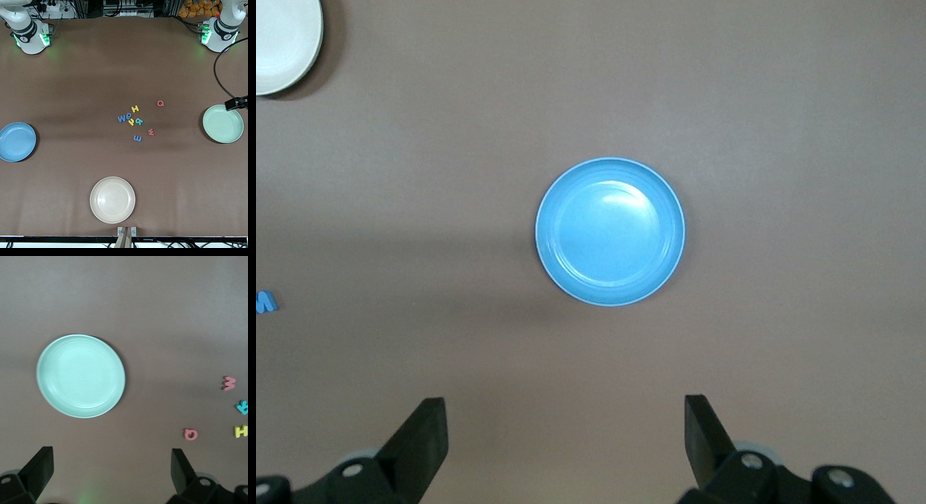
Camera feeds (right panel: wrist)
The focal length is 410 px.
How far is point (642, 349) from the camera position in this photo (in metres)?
0.582

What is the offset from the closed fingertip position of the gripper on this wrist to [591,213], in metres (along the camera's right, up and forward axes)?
(0.007, 0.114, 0.386)

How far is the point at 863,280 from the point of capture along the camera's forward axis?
55.5 centimetres

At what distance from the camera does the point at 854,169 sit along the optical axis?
53.4 cm

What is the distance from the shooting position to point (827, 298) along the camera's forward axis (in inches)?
22.07

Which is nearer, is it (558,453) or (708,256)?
(708,256)

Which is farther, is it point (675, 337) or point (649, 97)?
point (675, 337)

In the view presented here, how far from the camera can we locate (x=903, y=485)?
1.960 feet

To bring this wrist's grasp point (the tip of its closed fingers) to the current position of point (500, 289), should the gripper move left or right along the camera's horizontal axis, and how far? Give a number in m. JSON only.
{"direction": "left", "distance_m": 0.121}

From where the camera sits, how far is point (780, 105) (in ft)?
1.726

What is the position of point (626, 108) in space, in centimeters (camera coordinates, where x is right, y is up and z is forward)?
(4.3, 19.1, 53.5)

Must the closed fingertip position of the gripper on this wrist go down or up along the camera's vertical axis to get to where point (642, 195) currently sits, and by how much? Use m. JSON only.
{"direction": "up", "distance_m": 0.137}

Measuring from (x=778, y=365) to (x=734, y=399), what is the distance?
0.079 meters

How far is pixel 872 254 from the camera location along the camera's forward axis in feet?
1.801

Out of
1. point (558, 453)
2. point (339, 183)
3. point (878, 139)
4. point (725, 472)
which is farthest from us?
point (558, 453)

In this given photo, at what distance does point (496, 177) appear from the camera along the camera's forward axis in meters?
0.554

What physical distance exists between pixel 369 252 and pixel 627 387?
0.419 metres

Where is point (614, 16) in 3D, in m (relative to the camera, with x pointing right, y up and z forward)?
(0.027, 0.305, 0.518)

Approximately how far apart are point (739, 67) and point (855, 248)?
0.289 meters

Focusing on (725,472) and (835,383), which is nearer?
(725,472)

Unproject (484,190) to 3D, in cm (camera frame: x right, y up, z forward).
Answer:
(-14.9, 8.7, 55.7)

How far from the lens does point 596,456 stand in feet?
2.006

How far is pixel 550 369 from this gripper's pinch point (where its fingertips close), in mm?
446

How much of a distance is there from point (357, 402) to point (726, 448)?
2.169 ft

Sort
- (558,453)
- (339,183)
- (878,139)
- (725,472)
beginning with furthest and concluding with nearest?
1. (558,453)
2. (339,183)
3. (878,139)
4. (725,472)

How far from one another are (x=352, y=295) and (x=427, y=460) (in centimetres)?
54.5

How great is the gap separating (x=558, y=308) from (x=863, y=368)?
443 mm
